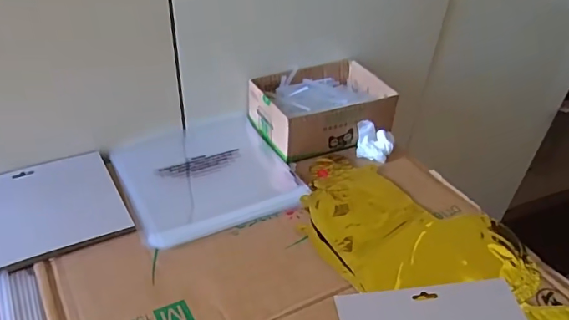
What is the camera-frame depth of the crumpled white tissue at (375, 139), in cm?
67.0
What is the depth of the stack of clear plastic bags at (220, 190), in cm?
63.1
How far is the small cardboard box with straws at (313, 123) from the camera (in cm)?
71.7
